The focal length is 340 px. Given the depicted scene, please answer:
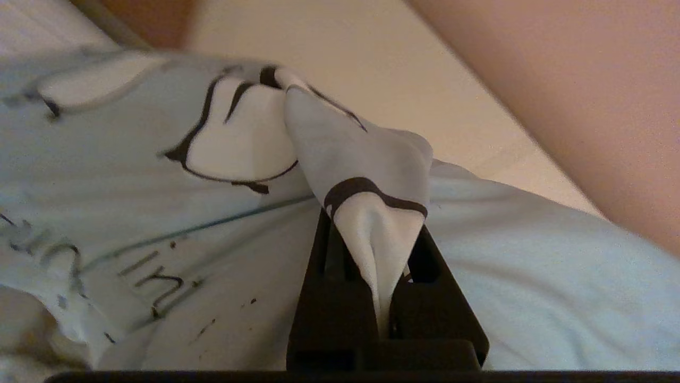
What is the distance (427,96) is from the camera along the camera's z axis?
573 millimetres

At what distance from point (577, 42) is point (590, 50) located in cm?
2.3

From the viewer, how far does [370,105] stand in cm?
62.5

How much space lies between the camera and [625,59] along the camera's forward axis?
49.2cm

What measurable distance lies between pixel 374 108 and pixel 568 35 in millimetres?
312

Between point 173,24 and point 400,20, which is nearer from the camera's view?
point 400,20

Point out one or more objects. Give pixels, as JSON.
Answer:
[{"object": "penguin pillow", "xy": [159, 185]}]

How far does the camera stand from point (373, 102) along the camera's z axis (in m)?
0.619

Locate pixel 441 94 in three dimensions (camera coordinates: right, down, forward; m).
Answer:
(0.165, -0.162, 0.563)

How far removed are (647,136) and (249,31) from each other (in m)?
0.692

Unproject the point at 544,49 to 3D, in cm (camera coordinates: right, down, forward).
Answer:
(31.6, -22.3, 52.8)

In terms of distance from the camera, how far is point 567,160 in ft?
1.997

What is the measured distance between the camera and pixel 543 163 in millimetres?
554

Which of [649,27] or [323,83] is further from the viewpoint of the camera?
[323,83]

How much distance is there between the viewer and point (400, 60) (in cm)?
56.0

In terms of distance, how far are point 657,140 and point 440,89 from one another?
1.130 feet

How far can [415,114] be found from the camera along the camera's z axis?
599 mm
